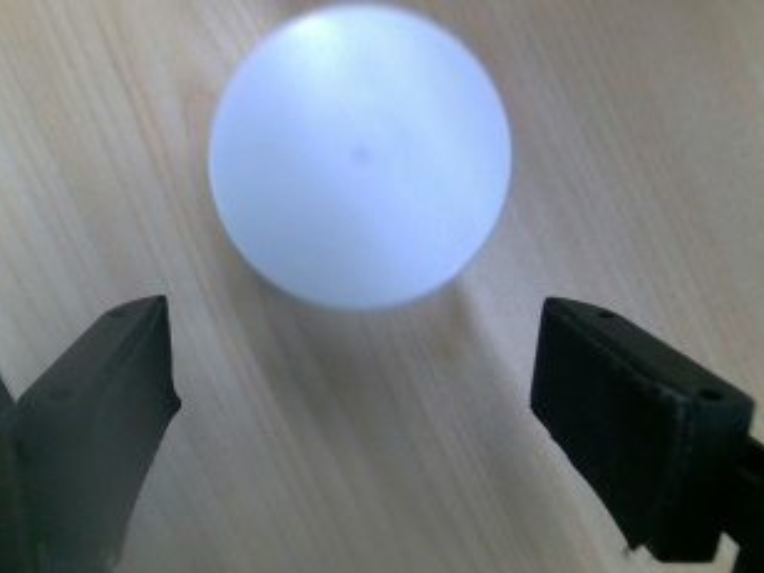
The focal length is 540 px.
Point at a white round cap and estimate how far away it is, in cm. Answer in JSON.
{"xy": [360, 130], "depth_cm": 7.1}
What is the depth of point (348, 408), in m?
0.131
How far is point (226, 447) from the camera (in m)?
0.132
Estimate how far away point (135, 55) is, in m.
0.123
